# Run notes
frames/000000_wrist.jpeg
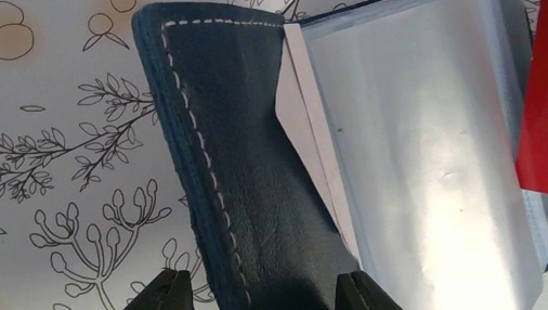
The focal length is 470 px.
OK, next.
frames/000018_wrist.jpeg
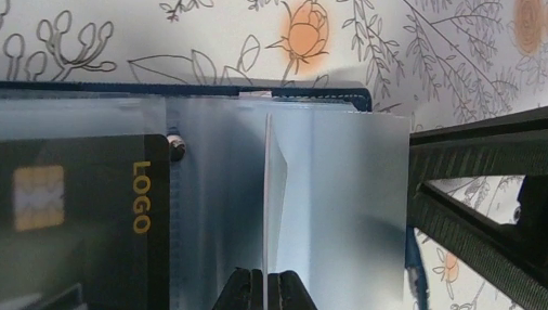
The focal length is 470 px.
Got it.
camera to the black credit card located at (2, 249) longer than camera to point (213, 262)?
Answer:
No
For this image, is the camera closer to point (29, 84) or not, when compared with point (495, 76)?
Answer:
Yes
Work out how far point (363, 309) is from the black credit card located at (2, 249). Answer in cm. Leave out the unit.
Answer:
9.8
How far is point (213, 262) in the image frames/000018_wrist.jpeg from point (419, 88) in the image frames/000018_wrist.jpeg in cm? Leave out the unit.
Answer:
11.3
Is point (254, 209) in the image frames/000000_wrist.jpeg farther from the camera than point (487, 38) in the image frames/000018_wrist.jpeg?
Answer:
No
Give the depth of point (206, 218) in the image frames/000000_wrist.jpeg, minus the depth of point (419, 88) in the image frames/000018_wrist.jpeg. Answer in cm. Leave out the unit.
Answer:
-12.0
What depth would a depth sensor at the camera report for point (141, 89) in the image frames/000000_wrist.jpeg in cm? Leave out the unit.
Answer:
12.6
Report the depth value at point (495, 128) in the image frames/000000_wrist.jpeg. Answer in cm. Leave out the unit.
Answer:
14.2
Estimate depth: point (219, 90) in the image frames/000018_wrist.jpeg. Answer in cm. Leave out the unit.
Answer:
12.3
